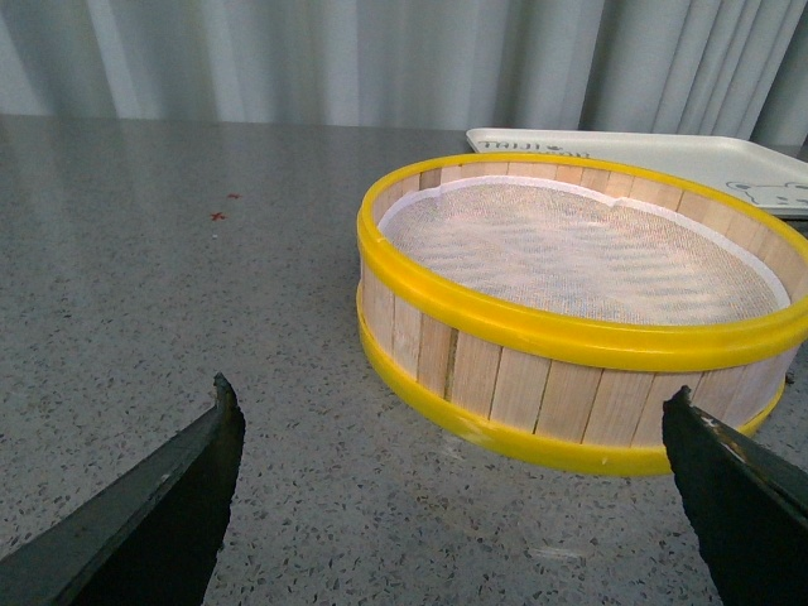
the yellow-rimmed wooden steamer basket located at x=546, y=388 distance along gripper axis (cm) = 7
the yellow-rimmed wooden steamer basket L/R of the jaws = right
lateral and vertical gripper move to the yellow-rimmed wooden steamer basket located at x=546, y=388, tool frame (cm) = 4 to the right and 5 down
